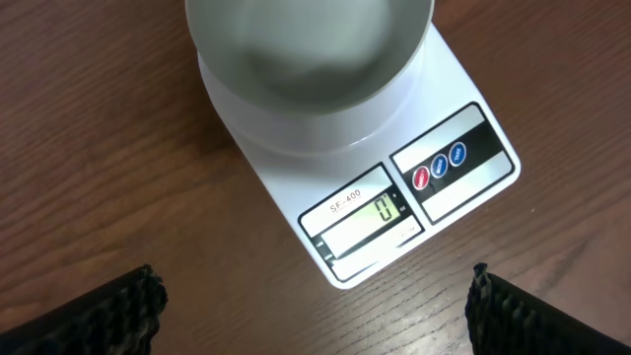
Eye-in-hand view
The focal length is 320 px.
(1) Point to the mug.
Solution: This image doesn't seem to have a mug in it.
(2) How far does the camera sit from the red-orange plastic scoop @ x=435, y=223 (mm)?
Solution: I can't answer that: there isn't a red-orange plastic scoop in the photo.
(3) Locate a bowl and estimate the distance from the camera (mm).
Solution: x=311, y=59, 196 mm
